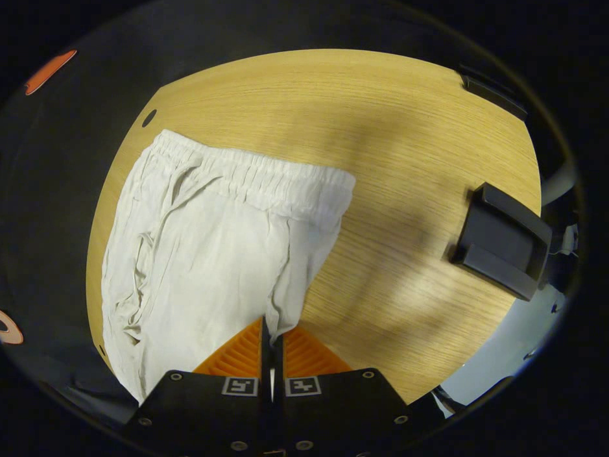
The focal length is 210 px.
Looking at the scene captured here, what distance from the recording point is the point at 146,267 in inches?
7.65

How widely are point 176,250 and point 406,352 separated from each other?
221 mm

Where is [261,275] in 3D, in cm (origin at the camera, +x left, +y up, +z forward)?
(2.9, -3.8, 14.1)

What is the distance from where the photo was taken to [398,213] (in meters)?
0.128

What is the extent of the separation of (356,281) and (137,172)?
0.335 m

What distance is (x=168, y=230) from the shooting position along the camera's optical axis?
181 mm

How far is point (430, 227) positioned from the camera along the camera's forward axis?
11.8 cm

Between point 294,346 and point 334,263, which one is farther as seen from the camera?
point 334,263

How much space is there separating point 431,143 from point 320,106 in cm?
10.5

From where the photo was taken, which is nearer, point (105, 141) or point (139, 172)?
point (139, 172)

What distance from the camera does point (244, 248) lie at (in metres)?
0.150

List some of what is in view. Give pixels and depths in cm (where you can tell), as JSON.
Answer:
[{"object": "wooden table", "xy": [403, 156], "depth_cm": 13.1}, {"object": "black block-shaped fixture", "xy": [504, 240]}, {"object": "elasticated waistband", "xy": [261, 178], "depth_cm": 15.7}, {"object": "trousers", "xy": [202, 253], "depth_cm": 16.3}]

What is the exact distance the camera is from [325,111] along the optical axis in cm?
16.0

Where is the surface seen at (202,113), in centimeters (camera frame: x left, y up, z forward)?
(13.7, 19.0, 22.7)

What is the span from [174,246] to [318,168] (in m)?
0.157

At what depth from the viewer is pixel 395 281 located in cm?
12.1

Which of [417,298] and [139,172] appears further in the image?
[139,172]

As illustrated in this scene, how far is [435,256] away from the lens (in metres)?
0.114
